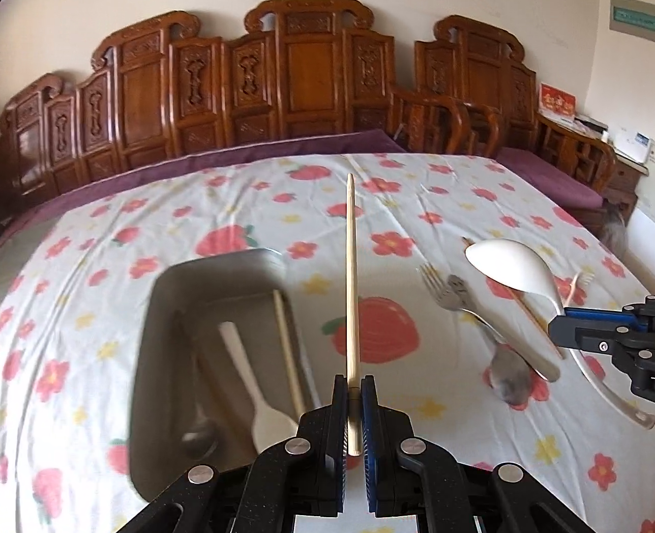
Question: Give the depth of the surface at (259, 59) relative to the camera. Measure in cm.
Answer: The depth is 102.4 cm.

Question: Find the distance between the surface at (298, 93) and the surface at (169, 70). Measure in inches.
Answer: 21.9 in

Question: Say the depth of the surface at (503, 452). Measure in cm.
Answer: 16.9 cm, roughly.

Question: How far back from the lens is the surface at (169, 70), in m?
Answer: Roughly 0.965 m from the viewpoint.

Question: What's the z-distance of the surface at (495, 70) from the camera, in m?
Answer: 1.126 m from the camera.

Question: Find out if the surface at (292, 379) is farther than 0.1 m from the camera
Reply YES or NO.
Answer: YES.

